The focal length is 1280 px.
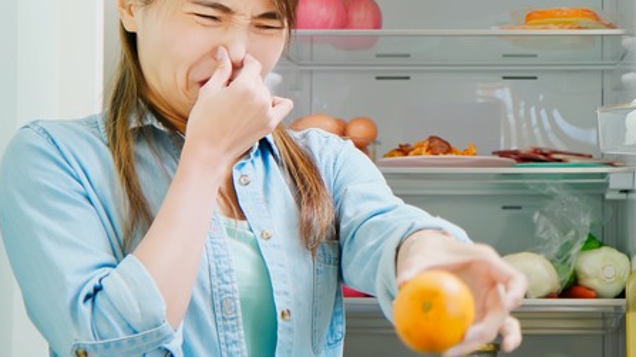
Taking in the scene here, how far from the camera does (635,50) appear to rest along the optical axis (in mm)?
2382

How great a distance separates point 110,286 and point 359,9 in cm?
160

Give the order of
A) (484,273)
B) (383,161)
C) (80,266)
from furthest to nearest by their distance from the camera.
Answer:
(383,161) → (80,266) → (484,273)

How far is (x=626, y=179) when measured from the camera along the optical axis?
7.84 ft

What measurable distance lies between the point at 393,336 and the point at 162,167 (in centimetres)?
147

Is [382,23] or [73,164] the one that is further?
[382,23]

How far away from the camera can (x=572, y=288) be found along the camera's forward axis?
2469 millimetres

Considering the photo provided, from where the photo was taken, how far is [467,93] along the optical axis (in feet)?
8.83

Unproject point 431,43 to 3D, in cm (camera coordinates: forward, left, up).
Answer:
(260, -23, 28)

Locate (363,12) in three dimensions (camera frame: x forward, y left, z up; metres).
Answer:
(2.58, -0.09, 0.34)

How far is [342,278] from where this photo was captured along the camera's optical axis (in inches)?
51.5

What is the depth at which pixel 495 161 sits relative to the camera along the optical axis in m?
2.48

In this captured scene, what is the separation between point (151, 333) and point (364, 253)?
24cm

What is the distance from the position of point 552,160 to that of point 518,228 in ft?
0.68

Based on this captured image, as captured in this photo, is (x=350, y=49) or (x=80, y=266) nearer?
(x=80, y=266)

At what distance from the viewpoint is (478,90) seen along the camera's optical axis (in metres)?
2.69

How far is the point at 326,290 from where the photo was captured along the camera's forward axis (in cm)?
127

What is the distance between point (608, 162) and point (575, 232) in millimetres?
158

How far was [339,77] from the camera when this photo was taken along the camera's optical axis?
2.71m

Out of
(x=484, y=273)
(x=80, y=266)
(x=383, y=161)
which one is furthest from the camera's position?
(x=383, y=161)

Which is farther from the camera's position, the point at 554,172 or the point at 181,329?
the point at 554,172

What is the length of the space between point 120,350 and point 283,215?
10.8 inches

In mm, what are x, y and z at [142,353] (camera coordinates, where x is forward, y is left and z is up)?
(1065, 143, -143)
